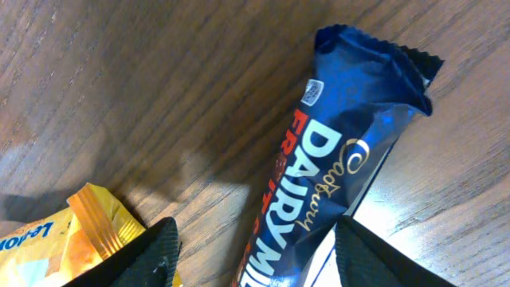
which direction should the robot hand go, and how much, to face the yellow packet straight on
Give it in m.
Pointing the fingers straight at the yellow packet calls for a shift of 0.071 meters to the left and 0.003 meters down.
